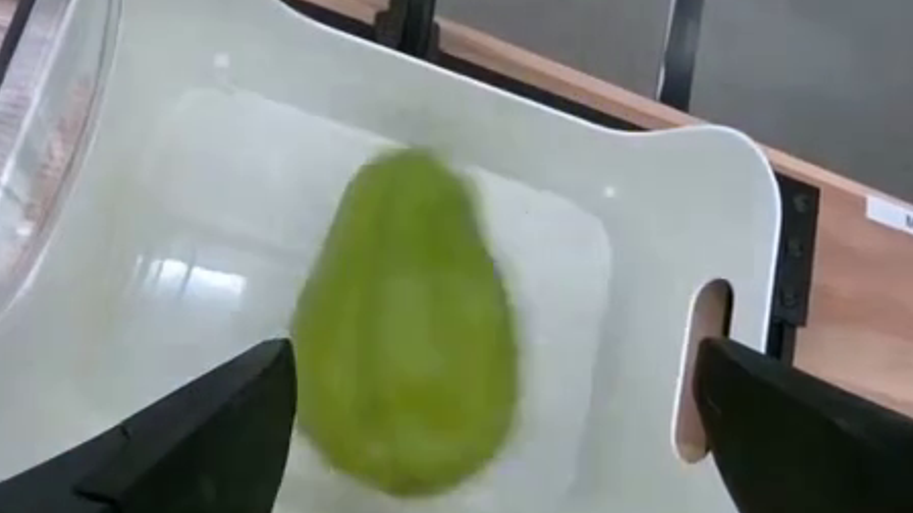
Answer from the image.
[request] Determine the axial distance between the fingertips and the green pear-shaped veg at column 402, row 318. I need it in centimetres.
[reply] 6.8 cm
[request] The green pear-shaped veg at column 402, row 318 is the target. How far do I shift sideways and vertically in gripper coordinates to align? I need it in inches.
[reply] 0.8 in to the left / 0.9 in down
